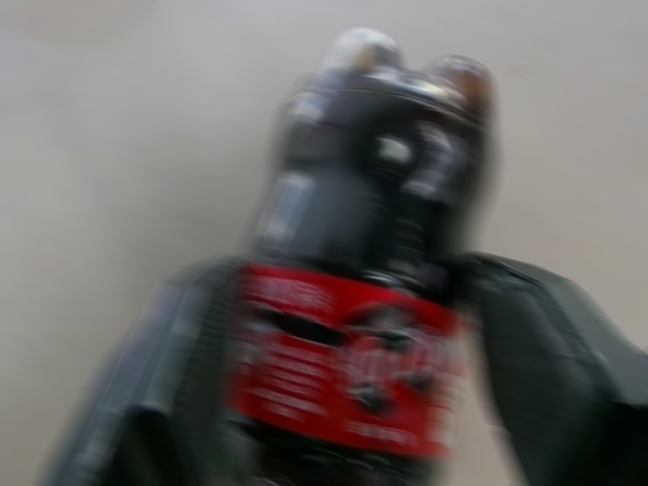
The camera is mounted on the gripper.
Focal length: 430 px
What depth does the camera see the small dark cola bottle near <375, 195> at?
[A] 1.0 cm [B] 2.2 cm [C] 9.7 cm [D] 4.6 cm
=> C
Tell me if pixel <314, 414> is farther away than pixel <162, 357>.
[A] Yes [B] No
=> A
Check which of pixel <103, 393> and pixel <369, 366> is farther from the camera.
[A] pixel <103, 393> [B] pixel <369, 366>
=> B
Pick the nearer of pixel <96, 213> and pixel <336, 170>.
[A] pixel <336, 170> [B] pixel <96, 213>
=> A
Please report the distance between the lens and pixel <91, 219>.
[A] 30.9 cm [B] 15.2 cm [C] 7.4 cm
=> B
